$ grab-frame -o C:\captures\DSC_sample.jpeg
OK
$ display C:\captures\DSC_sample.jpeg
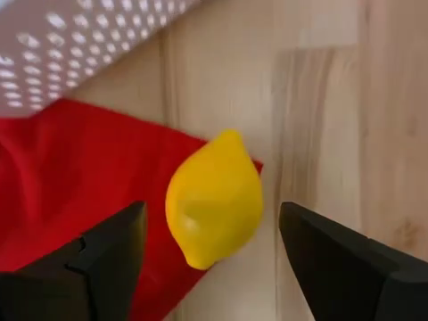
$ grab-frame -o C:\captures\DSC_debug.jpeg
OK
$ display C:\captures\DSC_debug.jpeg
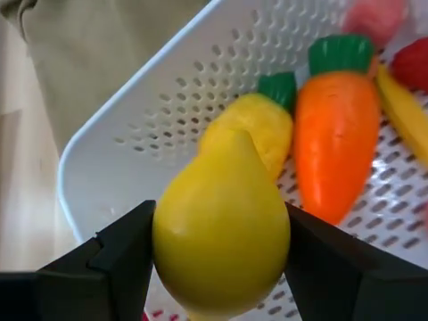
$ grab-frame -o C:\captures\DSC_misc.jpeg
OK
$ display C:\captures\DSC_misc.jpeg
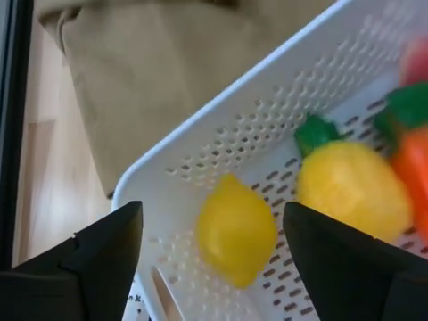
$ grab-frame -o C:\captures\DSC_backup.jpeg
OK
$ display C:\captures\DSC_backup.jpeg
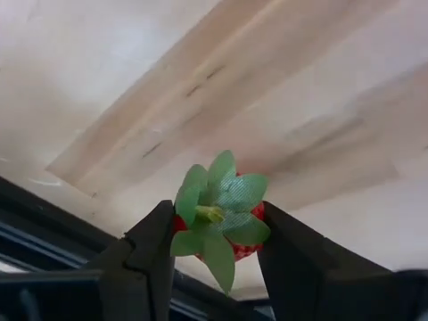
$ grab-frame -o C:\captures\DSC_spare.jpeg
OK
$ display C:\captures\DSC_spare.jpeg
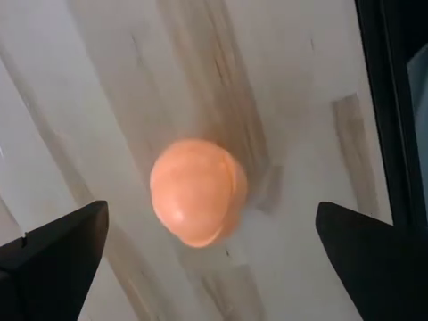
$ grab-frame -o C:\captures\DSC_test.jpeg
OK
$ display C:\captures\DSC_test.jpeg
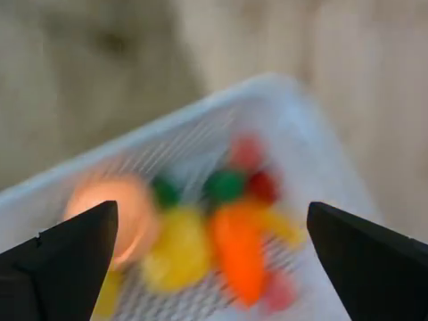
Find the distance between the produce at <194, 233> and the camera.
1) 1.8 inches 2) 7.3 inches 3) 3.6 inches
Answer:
2) 7.3 inches
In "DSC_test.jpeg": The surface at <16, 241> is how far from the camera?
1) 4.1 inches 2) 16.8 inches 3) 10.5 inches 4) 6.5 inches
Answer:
4) 6.5 inches
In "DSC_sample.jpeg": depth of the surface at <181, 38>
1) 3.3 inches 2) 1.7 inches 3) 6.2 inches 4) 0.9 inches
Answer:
3) 6.2 inches
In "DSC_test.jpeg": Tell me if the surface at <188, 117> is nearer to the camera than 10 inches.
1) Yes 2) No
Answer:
1) Yes
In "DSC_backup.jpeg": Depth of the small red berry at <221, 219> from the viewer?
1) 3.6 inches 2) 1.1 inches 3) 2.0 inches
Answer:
1) 3.6 inches
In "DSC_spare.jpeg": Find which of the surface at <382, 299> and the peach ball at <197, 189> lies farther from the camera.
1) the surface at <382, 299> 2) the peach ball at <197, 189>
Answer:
2) the peach ball at <197, 189>
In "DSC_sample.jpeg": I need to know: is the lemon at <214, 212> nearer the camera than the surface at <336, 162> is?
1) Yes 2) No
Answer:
1) Yes
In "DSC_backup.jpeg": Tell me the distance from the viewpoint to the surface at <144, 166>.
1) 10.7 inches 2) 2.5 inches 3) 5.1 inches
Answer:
3) 5.1 inches
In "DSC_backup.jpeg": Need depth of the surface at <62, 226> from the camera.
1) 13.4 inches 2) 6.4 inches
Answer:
2) 6.4 inches
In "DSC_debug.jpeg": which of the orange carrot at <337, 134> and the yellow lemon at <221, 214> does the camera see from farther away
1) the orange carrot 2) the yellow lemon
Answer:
1) the orange carrot
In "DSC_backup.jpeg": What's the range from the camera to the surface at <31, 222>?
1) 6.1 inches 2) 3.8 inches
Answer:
1) 6.1 inches
